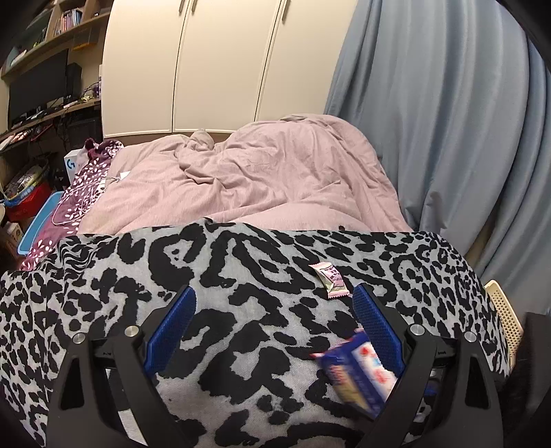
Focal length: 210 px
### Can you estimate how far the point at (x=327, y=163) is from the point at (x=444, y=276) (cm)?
About 53.4 centimetres

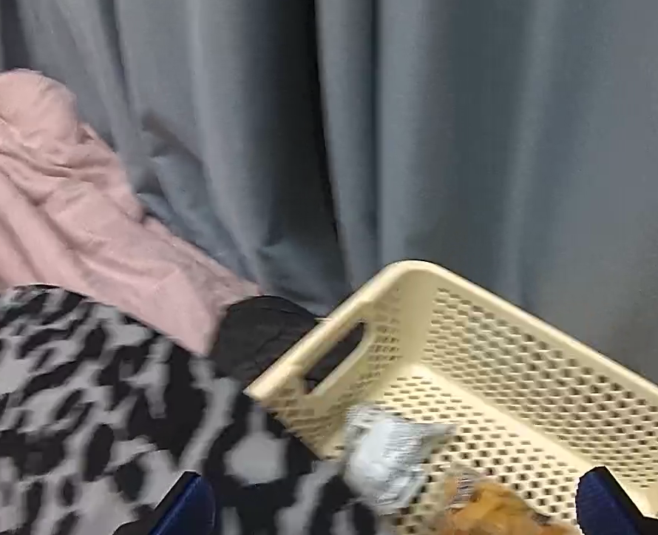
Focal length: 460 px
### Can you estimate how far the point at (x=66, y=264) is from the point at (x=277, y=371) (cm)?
About 41.1 centimetres

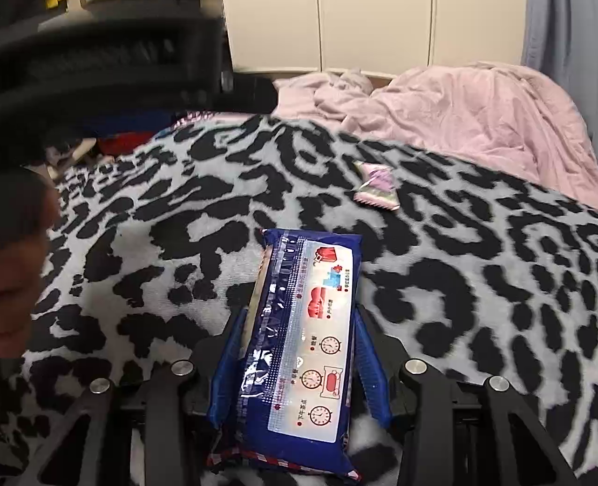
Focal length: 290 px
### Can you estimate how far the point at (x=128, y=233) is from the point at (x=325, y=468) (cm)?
About 19.8 centimetres

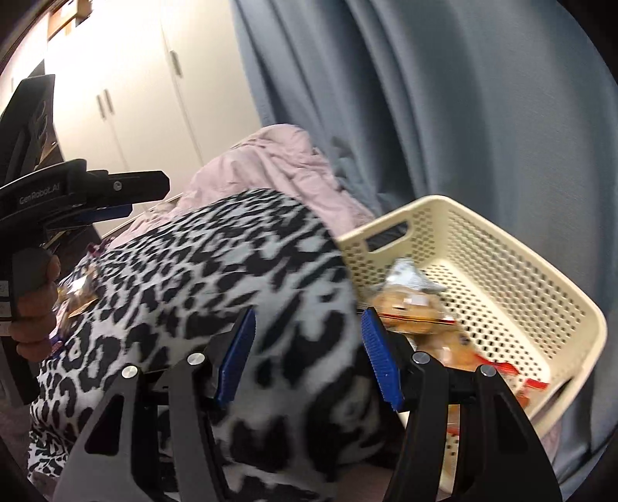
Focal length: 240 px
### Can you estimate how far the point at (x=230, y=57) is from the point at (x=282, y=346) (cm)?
About 138.6 centimetres

